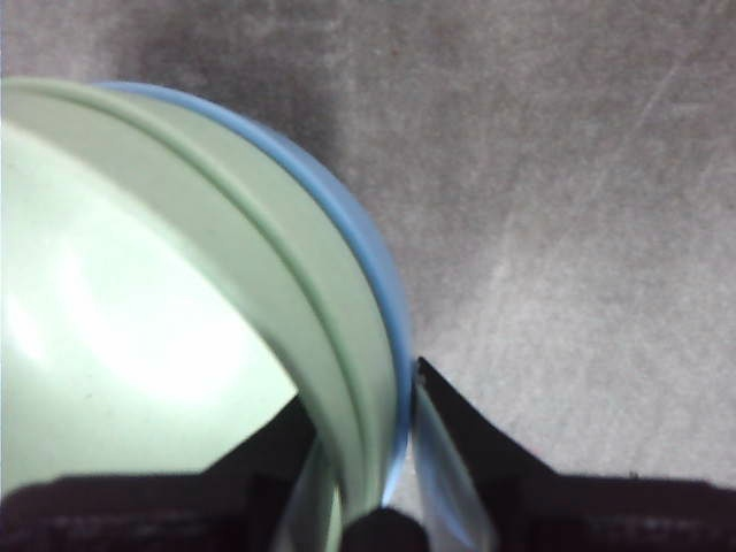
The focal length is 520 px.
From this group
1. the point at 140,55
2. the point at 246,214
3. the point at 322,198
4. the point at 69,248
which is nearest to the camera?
the point at 246,214

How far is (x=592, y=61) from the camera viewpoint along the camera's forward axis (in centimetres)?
15.4

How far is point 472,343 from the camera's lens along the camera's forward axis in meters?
0.18

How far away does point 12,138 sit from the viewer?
0.08 m

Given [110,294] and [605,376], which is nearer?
[110,294]

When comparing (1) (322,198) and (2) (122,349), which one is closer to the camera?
(1) (322,198)

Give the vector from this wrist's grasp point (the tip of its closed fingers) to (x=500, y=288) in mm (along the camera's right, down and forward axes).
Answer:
(41, -21, 39)

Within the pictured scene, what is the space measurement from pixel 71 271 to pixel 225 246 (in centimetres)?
9.2

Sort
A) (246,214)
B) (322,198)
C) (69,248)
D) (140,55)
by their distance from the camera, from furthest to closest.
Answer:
(140,55) > (69,248) > (322,198) > (246,214)

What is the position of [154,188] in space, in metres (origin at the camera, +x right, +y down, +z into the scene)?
(-0.034, -0.013, 0.080)

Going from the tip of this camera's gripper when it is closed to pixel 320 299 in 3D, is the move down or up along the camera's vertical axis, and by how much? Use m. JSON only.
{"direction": "up", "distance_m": 0.021}

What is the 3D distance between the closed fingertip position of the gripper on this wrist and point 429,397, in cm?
2.6

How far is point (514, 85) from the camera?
6.22 inches

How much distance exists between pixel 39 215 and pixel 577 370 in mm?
169

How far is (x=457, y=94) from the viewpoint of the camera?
6.33 inches

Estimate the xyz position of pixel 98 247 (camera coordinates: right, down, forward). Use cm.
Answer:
(-7.8, -0.7, 14.7)

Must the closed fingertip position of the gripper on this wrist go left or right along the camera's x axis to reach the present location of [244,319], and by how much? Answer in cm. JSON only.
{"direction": "left", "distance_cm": 2.0}

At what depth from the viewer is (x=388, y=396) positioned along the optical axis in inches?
4.36

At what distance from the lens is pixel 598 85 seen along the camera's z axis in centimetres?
15.5

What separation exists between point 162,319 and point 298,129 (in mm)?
73

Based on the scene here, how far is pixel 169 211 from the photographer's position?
0.257 feet

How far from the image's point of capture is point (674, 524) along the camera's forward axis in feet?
0.18

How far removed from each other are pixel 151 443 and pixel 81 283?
0.171 feet

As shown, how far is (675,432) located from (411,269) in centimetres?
10.5

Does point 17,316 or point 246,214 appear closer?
point 246,214

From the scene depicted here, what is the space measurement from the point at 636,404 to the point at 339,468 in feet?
0.41

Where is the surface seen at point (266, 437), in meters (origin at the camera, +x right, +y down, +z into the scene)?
(-0.019, 0.029, 0.091)
